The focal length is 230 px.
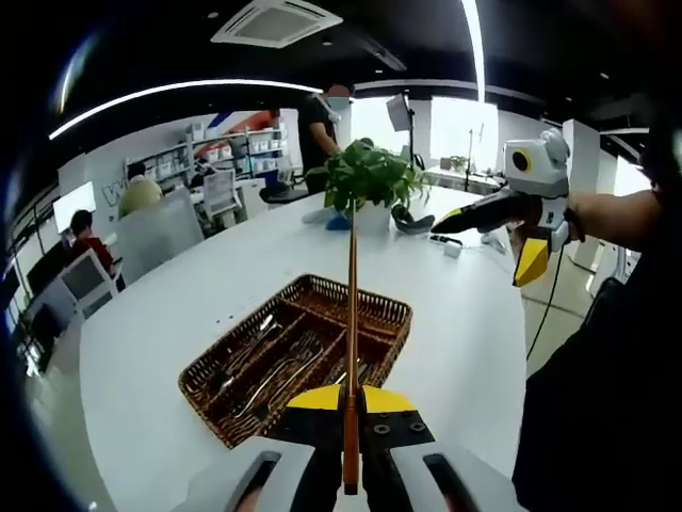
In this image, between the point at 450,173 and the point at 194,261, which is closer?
the point at 194,261

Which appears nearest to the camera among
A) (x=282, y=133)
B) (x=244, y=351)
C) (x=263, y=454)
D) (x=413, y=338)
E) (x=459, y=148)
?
(x=263, y=454)

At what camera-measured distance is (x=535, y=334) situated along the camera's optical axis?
3.982ft

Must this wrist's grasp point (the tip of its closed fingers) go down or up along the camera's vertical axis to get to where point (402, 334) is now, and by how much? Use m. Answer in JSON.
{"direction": "down", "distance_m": 0.041}

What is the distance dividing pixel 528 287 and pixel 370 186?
1929 millimetres

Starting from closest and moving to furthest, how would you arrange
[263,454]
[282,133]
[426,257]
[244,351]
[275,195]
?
[263,454]
[244,351]
[426,257]
[275,195]
[282,133]

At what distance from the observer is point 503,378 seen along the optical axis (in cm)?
29.6

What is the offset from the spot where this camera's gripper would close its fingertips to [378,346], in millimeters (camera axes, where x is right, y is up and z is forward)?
(41, -57, 208)

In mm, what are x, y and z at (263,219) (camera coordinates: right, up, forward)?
(-446, 281, 1027)

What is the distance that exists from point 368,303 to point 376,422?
14.47 inches

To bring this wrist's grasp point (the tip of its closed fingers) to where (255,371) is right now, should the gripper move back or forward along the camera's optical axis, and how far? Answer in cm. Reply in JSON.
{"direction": "forward", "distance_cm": 18.0}

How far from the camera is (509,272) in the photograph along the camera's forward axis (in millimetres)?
576

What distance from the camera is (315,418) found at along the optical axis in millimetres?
74

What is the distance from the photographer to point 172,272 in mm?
614

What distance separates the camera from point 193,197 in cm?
215.8

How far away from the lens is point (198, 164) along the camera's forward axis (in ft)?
10.277

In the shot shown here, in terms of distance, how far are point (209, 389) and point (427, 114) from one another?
5.479 metres

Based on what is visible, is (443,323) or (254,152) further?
(254,152)

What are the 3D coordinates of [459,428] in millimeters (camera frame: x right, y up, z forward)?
(150, -215, 238)

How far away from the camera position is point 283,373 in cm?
32.1

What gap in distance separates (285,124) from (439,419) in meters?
6.010

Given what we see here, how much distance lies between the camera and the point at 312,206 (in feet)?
3.868

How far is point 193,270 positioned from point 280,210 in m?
0.637

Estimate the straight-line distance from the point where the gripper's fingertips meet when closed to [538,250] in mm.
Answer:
170

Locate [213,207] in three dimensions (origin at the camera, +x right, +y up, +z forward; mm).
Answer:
(-1656, 811, 2198)

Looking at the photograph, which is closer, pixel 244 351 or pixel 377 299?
pixel 244 351

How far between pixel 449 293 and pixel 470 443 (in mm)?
351
